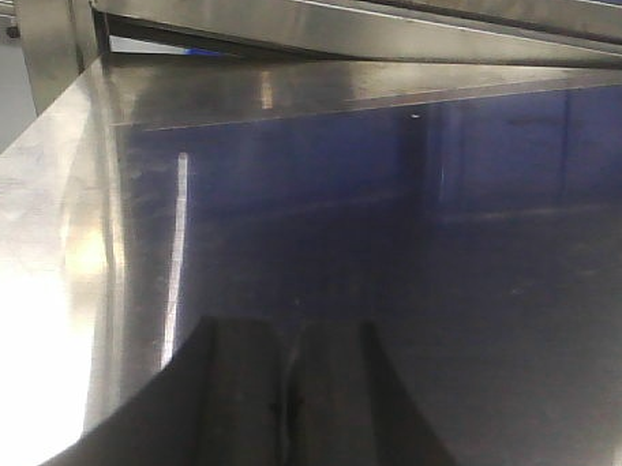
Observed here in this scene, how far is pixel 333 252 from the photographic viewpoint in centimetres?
35.6

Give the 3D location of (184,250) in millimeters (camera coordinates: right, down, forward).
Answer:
(-65, 9, 345)

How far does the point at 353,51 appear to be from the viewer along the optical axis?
57.9 centimetres

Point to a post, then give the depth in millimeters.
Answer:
(47, 8), 560 millimeters

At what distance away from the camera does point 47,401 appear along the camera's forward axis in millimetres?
253

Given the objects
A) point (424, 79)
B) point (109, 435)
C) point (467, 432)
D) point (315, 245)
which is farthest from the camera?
point (424, 79)

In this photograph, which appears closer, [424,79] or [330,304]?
[330,304]

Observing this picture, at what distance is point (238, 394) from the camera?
8.8cm

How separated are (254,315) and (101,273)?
0.248ft

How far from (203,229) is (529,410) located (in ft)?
0.578

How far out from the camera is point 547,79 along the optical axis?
0.582 m

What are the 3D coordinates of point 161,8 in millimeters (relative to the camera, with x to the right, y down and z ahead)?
(-131, -197, 581)

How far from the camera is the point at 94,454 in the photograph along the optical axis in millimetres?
71

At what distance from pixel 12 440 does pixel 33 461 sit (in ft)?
0.041

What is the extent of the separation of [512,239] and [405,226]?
56mm

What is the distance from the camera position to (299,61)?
0.556 m

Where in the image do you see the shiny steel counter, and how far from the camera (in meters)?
(420, 267), 0.346 meters

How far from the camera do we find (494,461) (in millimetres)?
253

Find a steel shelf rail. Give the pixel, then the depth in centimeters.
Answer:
(367, 14), 57.9 centimeters

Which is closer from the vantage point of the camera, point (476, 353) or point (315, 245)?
point (476, 353)
